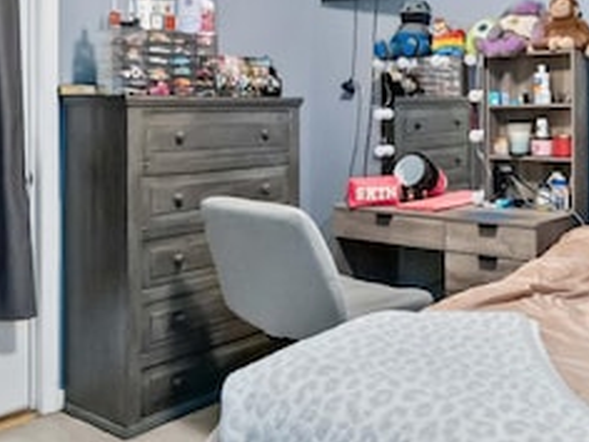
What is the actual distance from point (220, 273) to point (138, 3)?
4.06 ft

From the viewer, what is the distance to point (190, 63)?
10.5 feet

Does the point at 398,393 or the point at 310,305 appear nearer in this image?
the point at 398,393

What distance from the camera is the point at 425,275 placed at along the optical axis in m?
3.71

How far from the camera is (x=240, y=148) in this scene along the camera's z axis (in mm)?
3154

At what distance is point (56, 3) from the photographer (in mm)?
3142

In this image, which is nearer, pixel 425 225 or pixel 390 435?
pixel 390 435

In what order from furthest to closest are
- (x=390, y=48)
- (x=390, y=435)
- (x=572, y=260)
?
(x=390, y=48) → (x=572, y=260) → (x=390, y=435)

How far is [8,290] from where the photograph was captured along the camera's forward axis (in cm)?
309

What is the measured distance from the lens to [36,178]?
3.20m

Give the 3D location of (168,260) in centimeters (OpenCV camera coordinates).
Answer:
(-45, 14, 300)

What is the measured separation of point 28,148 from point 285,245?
4.57 feet

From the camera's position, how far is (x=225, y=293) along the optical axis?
2.67 m

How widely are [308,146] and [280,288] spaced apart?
194 centimetres

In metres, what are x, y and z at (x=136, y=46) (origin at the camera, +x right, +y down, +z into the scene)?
(-0.60, -0.70, 3.06)

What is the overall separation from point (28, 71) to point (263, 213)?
1.38 metres

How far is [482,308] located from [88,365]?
191 cm

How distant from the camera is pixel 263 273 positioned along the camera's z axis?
2.43m

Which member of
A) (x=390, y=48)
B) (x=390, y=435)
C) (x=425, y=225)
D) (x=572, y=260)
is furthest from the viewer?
(x=390, y=48)

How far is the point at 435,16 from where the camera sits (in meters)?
3.53

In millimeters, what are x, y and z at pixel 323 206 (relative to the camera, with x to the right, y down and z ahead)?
(182, -91, 4211)

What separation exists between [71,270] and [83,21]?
40.4 inches

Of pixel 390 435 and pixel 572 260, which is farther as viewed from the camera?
pixel 572 260
